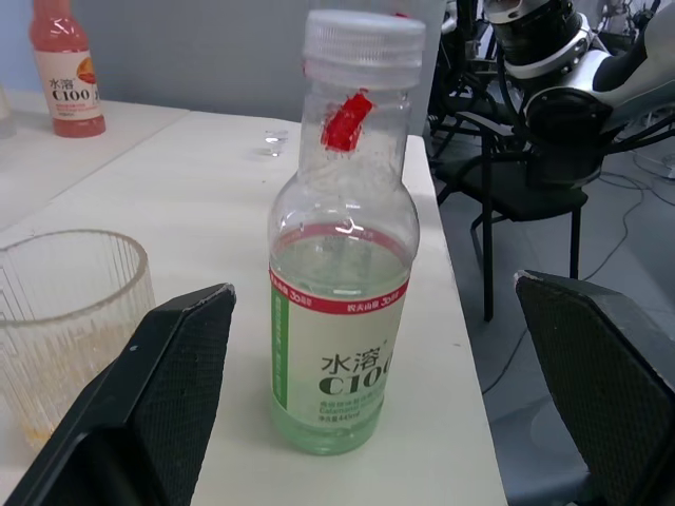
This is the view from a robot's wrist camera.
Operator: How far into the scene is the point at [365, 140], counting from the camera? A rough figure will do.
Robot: 15 centimetres
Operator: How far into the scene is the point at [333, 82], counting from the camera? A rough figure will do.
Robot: 14 centimetres
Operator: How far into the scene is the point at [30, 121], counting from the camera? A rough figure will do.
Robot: 59 centimetres
